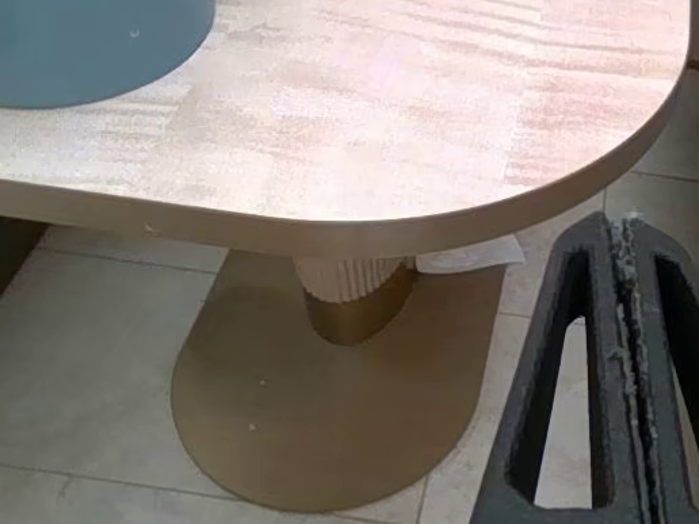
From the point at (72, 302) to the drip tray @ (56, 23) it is 96.0 centimeters.
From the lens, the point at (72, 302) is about 125.6 centimeters away.
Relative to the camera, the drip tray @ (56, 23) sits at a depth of 34.2 centimeters.
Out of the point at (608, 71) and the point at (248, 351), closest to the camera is the point at (608, 71).
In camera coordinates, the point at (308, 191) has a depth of 32.4 centimeters.
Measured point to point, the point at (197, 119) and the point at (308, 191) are 6.1 centimeters apart.
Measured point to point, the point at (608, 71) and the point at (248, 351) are 85.9 centimeters apart.
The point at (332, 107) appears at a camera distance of 35.6 centimeters.
